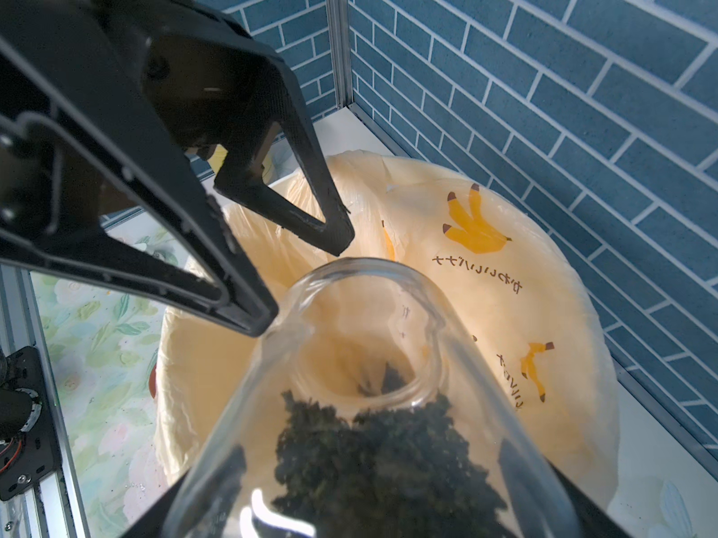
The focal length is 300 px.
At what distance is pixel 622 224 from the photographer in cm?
37.5

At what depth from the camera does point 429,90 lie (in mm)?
535

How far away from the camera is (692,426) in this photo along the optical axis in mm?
412

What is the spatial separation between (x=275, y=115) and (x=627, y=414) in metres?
0.586

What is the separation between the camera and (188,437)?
16.1 centimetres

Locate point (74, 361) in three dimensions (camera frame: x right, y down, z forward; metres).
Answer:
(-0.452, 0.138, 0.477)

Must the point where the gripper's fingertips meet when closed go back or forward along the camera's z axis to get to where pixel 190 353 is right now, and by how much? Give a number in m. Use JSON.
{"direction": "forward", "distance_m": 0.097}

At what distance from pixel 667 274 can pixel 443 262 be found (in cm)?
30.1

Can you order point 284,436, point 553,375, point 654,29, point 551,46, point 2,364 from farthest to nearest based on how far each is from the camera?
point 2,364 → point 551,46 → point 654,29 → point 553,375 → point 284,436

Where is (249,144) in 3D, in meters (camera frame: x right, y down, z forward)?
(-0.050, -0.052, 0.139)

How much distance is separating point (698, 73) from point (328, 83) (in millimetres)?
635

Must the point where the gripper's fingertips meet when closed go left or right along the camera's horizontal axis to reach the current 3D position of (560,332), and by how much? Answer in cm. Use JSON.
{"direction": "right", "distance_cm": 13.3}

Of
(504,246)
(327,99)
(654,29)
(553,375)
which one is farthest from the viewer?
(327,99)

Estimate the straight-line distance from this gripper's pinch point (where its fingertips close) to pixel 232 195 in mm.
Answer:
118

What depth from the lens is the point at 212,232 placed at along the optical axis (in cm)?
7.7

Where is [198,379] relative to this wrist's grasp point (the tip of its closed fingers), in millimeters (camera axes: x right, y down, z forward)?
(-100, 11, 92)

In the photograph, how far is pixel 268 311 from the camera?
3.46 inches

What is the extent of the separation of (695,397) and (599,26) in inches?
17.47

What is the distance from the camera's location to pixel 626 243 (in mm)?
382

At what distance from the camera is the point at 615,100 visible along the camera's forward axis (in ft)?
1.048

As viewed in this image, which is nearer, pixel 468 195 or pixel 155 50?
pixel 155 50

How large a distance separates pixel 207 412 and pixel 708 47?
0.456 metres

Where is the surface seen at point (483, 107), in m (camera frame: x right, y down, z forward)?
(0.186, -0.224, 0.459)

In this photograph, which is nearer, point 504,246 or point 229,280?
point 229,280

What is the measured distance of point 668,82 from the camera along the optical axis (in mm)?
281

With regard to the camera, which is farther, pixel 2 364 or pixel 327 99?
pixel 327 99

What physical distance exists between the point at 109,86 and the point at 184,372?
0.158m
